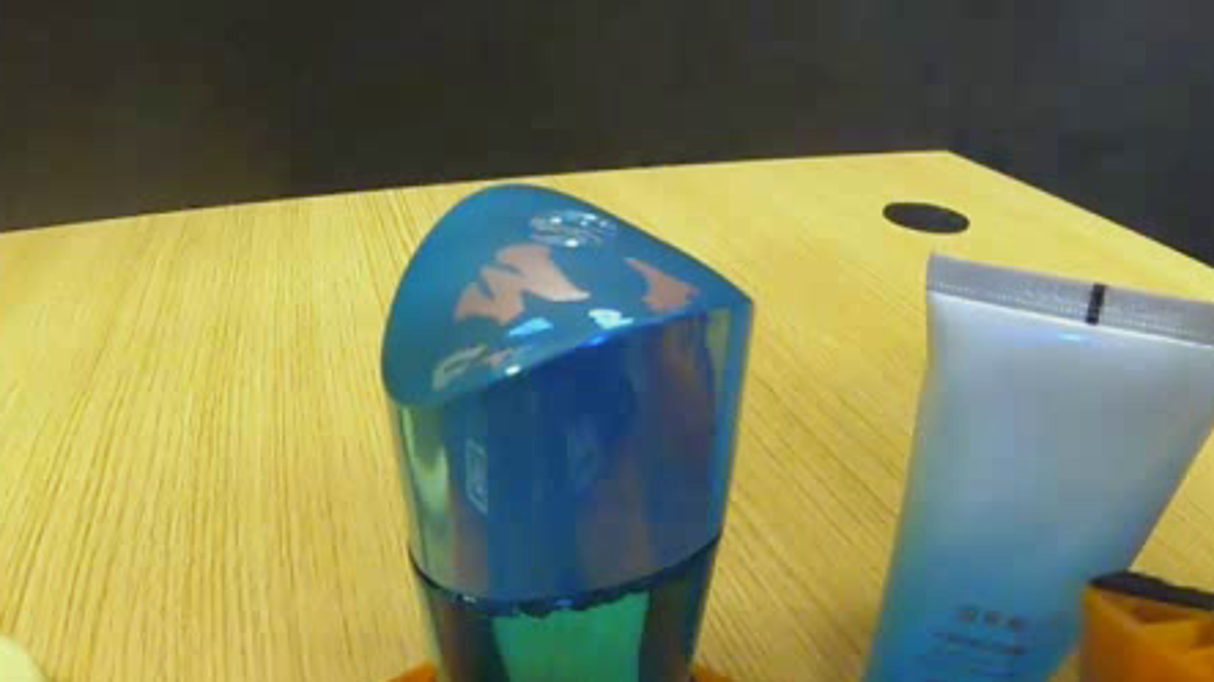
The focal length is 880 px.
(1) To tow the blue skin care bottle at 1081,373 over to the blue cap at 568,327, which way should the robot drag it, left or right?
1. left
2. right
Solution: 1
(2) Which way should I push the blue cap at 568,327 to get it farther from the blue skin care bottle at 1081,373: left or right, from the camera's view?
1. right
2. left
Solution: 2
